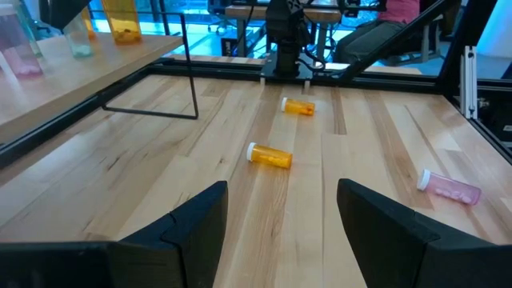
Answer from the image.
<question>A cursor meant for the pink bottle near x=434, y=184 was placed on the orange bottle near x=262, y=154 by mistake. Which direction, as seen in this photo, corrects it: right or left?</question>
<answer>Right.</answer>
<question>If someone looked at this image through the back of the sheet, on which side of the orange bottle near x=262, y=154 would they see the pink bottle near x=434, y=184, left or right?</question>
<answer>Left.</answer>
